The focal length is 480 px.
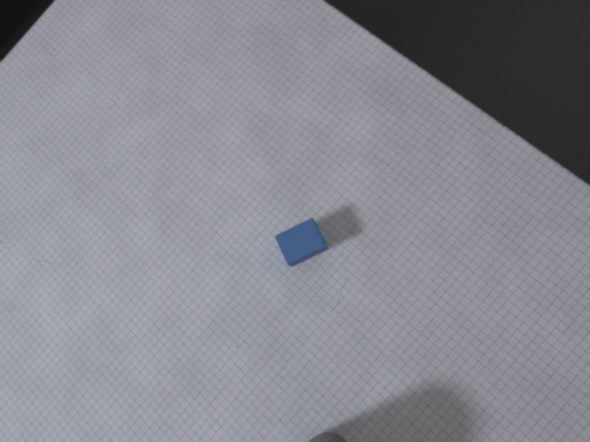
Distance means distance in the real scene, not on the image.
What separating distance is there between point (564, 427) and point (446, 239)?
0.655 ft

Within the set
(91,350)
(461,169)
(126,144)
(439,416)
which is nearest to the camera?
(439,416)

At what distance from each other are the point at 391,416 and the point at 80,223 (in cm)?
40.7

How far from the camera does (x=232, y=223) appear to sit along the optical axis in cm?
53.4

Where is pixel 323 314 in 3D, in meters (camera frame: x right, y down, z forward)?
(0.029, 0.097, 0.499)

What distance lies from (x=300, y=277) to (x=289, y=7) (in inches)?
12.45

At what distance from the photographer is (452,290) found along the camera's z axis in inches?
18.91

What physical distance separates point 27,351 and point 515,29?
1.199 meters

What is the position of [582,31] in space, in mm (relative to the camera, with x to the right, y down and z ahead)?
(672, -443, 1128)

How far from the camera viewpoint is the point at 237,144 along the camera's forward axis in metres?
0.549

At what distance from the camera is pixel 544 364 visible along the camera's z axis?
454 mm

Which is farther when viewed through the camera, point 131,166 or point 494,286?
point 131,166

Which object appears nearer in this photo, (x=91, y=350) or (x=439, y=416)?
(x=439, y=416)

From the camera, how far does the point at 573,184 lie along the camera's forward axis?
47.6 cm

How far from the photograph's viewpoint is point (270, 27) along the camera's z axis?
0.567 meters

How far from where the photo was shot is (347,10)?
1246 millimetres

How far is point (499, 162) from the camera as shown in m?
0.493
